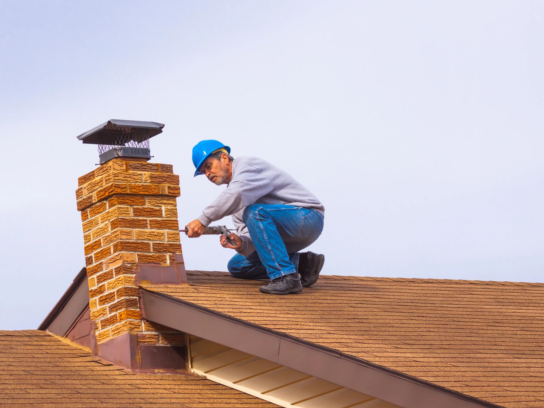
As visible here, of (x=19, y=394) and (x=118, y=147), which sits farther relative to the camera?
(x=118, y=147)

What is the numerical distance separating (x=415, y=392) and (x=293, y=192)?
4550mm

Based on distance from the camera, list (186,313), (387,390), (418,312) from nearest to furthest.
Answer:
(387,390) < (186,313) < (418,312)

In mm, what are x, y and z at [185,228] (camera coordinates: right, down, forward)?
(-751, 210, 14695)

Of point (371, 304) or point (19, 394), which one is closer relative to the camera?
point (19, 394)

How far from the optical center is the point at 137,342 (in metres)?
14.1

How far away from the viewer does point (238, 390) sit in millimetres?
13939

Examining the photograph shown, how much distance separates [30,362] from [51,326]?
241 cm

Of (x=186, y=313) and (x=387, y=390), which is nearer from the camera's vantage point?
(x=387, y=390)

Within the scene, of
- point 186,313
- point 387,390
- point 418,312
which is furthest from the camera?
point 418,312

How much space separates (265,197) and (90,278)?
5.85ft

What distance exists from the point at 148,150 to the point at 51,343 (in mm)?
2018

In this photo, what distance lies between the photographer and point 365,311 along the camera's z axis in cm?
1518

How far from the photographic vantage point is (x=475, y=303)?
17.9 meters

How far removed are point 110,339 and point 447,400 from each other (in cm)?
440

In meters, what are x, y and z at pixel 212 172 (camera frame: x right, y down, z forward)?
(-0.54, -0.28, 15.26)

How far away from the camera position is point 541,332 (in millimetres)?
15895

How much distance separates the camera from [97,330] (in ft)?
48.9

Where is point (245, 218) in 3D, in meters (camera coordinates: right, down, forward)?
(-0.23, 0.13, 14.93)

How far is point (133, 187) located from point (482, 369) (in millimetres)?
4071

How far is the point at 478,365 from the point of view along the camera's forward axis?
12.7m

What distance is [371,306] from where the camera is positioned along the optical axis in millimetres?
15773

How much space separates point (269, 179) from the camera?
49.2 ft
